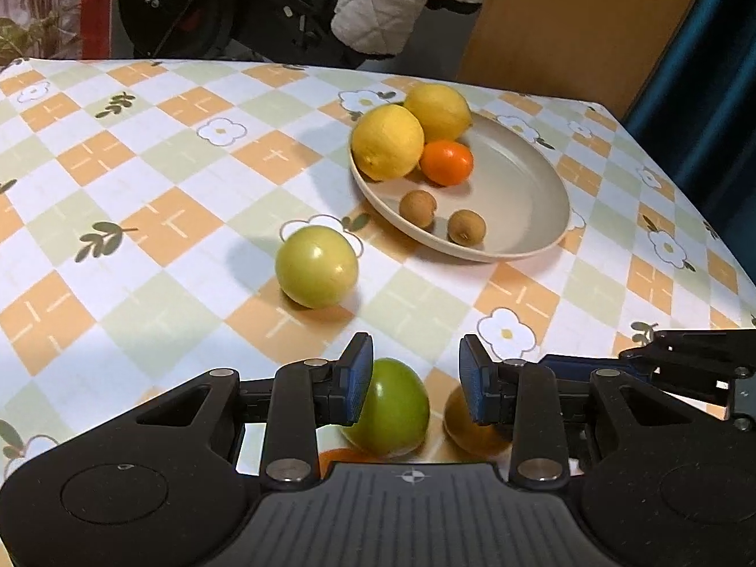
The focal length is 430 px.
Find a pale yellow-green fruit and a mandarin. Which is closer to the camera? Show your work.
Pale yellow-green fruit: at (317, 267), depth ≈ 22.4 cm
Mandarin: at (447, 163), depth ≈ 33.7 cm
Comparison: 22.4 < 33.7
Closer: pale yellow-green fruit
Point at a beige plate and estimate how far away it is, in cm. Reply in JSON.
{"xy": [538, 222], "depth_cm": 35.7}
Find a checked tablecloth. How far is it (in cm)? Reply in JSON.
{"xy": [137, 175], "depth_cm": 27.4}
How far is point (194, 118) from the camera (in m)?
0.336
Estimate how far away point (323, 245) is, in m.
0.230
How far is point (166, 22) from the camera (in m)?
0.985
